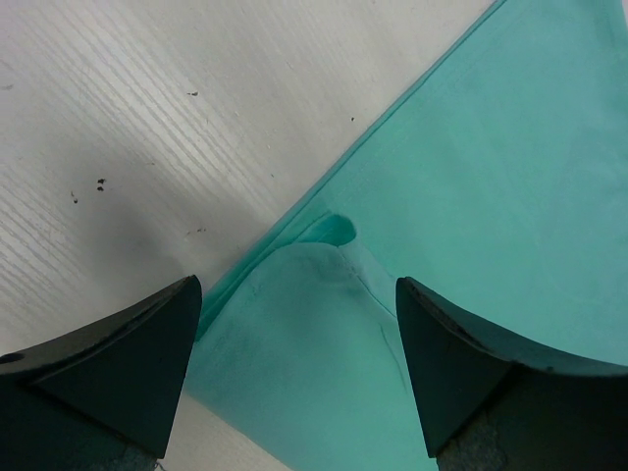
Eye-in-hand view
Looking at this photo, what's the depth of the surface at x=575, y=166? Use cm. Estimated at 26.3 cm.
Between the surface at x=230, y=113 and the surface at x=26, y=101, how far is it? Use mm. Just about 72 mm.
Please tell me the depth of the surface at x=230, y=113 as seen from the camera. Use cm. It's about 16.3 cm away.
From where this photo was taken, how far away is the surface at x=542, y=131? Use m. It's about 0.243 m away.
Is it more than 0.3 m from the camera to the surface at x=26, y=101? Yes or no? no
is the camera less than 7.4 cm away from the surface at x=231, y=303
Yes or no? no
